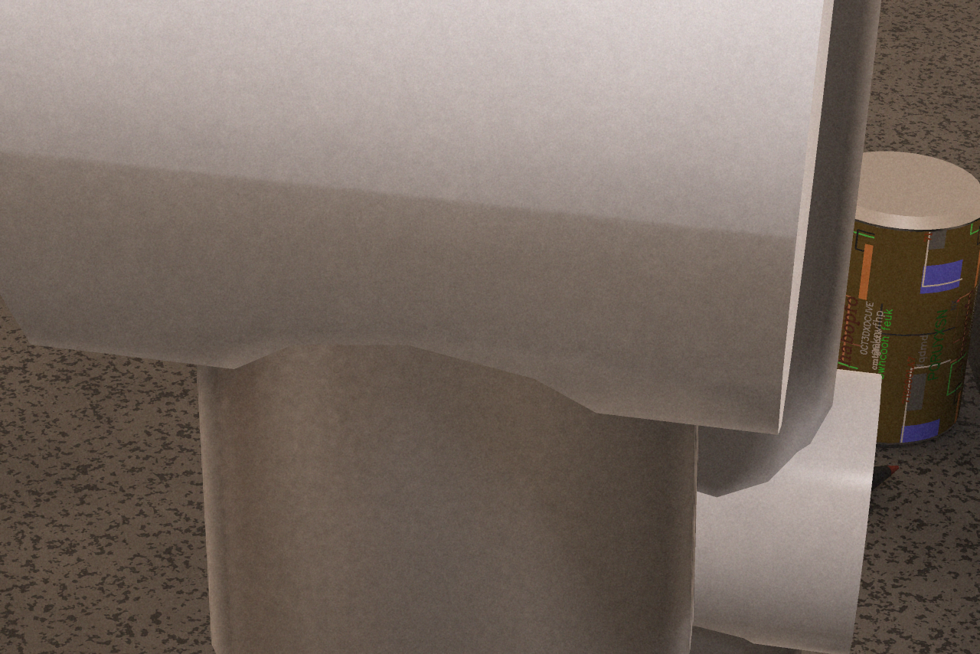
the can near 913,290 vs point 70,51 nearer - Point 70,51.
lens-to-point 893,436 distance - 1042 mm.
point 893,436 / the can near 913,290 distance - 70 mm.
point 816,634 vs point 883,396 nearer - Point 816,634.
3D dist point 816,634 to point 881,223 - 412 mm.
